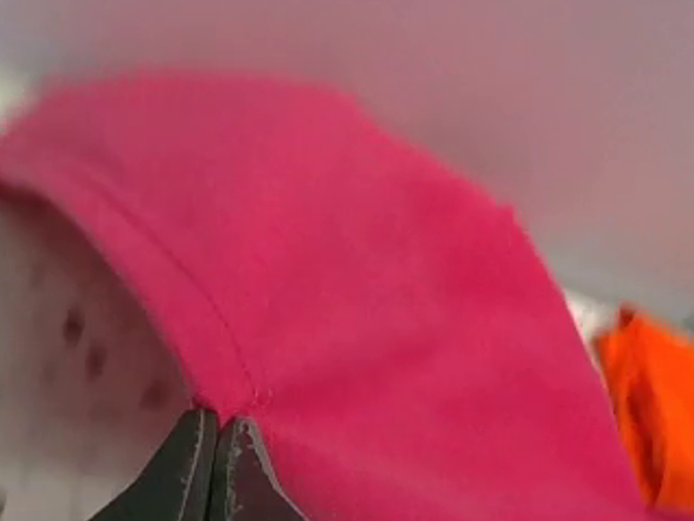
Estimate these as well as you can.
In this image, the depth of the point at <25, 293> is roughly 0.470 m.
In the comparison between the point at <5, 458> and the point at <40, 264>, the closer to the camera is the point at <5, 458>.
Between the point at <217, 419> and the point at <114, 461>, the lens is nearest to the point at <217, 419>.
Going straight from the point at <114, 461> to the point at <177, 64> covers 0.237 m.
From the lens, the point at <171, 400> is about 0.499 m away.
